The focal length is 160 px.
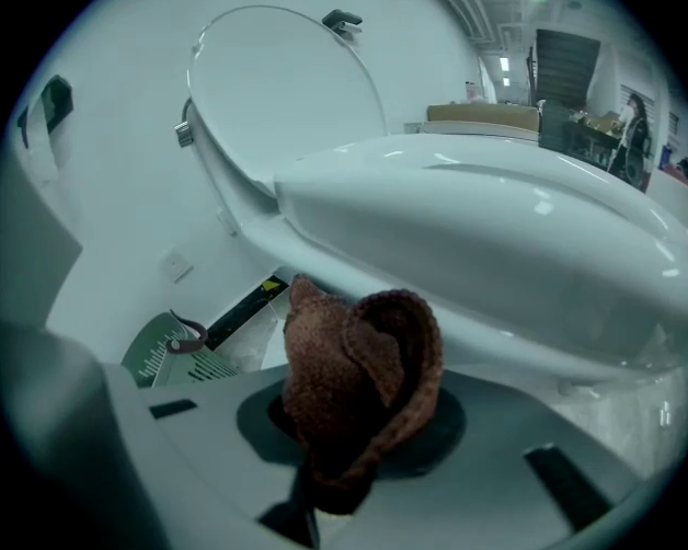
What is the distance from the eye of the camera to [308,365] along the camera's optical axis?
0.062 m

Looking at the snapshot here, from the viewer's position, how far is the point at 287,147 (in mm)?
198

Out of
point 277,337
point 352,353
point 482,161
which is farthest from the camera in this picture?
point 277,337

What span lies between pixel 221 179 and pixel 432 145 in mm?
331

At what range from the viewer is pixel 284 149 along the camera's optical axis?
7.72 inches

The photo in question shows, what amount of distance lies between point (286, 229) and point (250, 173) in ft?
0.377

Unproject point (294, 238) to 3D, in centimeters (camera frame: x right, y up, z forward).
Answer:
(-3.9, 2.9, 12.7)

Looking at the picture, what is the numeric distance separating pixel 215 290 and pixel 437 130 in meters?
1.184

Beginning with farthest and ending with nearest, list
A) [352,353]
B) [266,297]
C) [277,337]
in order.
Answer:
[266,297], [277,337], [352,353]

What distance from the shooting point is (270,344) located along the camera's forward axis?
0.532 meters

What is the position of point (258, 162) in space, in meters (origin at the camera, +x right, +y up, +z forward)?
(-0.114, 0.147, 0.180)

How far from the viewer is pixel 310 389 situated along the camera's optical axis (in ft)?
0.191

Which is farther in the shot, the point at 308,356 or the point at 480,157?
the point at 480,157

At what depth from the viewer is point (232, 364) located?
1.655 ft

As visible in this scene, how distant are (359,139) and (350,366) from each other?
1.171 ft

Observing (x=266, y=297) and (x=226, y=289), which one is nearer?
(x=226, y=289)

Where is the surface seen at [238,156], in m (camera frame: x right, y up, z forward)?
(-0.135, 0.149, 0.163)

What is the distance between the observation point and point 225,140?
148 millimetres

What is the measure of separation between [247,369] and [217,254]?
402mm

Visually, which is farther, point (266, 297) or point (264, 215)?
point (266, 297)

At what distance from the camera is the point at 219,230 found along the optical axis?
0.470 metres

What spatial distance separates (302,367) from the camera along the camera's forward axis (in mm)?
62

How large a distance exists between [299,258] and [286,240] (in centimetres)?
3.1
